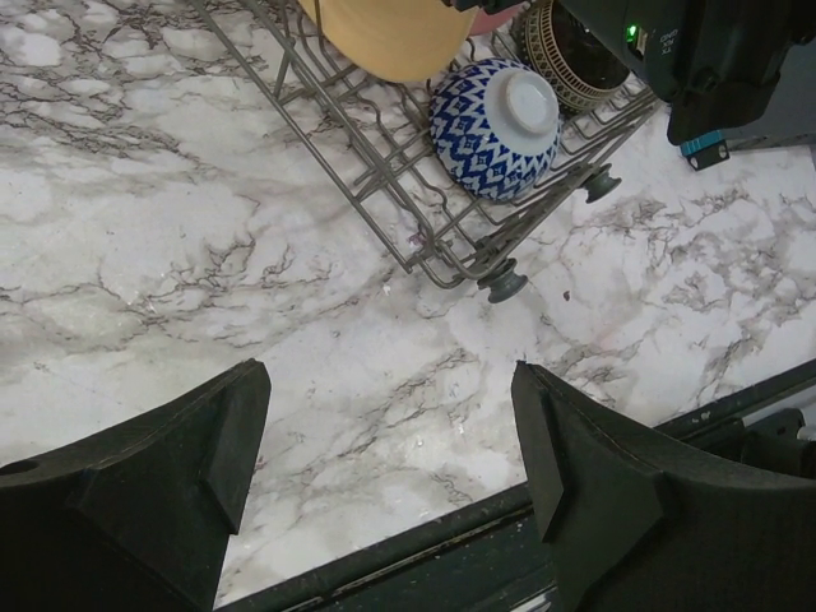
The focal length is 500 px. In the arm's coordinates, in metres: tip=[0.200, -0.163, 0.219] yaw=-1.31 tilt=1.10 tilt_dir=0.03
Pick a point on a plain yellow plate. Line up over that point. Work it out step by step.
Plain yellow plate: at (403, 41)
Spot straight below the gripper: (277, 389)
Gap right in the image ≈ 0.056 m
Gap up in the image ≈ 0.222 m
Image right, in the arm's axes = (cos(yaw), sin(yaw)) = (cos(-1.31), sin(-1.31)) = (0.258, -0.966)
Image up, in the arm's axes = (-sin(yaw), cos(yaw)) = (0.966, 0.258)
Move = gap right * image right + gap up * image up = 0.056 * (0.258, -0.966) + 0.222 * (0.966, 0.258) = (0.229, 0.003) m
Target = tip + move = (0.200, -0.163) + (0.229, 0.003) = (0.429, -0.160) m
Distance to move = sqrt(0.229^2 + 0.003^2) = 0.229 m
Lined up before the move (within 0.02 m)? 0.229 >= 0.02, so no
